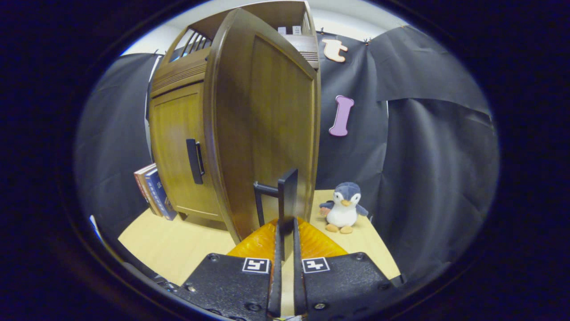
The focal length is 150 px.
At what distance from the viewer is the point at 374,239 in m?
0.401

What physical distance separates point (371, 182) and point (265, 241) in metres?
1.093

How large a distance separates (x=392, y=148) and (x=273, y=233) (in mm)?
980

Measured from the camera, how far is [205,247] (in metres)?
0.376

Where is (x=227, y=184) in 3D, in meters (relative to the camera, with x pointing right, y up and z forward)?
(-0.054, -0.022, 0.124)

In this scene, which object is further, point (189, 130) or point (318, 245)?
point (189, 130)

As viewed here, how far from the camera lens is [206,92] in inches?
3.47

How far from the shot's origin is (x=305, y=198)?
1.227 ft

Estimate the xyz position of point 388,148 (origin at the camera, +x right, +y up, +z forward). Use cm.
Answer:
(72.0, 12.6, 81.0)

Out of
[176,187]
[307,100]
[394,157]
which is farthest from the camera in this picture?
[394,157]

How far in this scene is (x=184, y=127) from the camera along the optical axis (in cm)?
32.5

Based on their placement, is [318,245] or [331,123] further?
[331,123]

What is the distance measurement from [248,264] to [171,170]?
0.493 meters

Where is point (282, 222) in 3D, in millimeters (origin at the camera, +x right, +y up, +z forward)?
(-3, -60, 119)

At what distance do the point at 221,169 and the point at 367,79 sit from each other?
114.9 centimetres

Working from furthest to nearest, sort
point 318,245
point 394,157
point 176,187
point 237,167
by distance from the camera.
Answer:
1. point 394,157
2. point 176,187
3. point 237,167
4. point 318,245

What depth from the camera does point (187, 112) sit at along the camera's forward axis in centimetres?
30.9

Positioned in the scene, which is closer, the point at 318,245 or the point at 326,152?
the point at 318,245

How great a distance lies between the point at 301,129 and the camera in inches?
10.29

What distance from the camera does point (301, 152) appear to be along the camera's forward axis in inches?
11.18

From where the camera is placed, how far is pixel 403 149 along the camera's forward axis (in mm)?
633

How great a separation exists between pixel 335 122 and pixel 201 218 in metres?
0.967

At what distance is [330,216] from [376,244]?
236 mm
